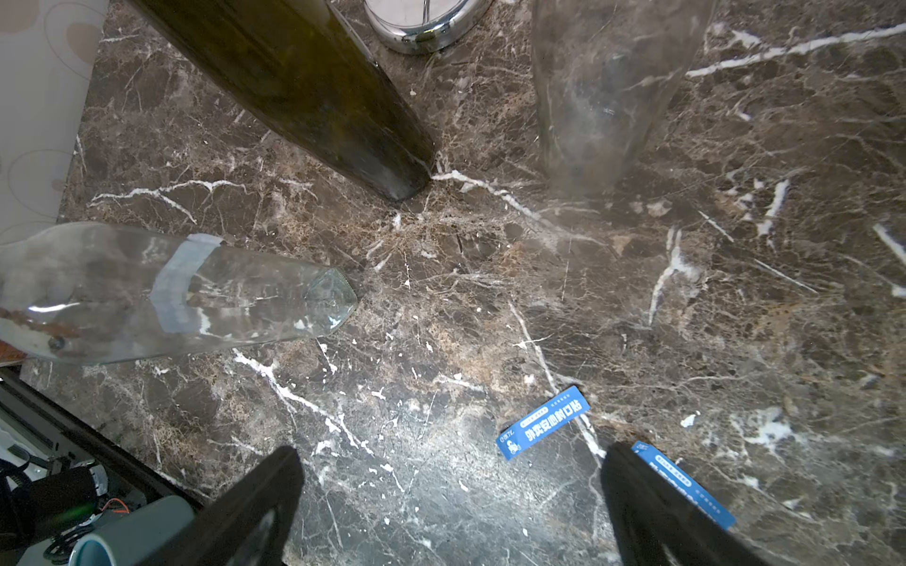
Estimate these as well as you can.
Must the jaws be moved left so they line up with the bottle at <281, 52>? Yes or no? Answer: yes
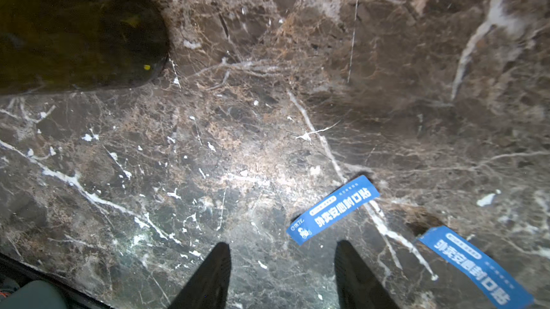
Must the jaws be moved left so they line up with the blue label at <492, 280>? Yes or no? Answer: no
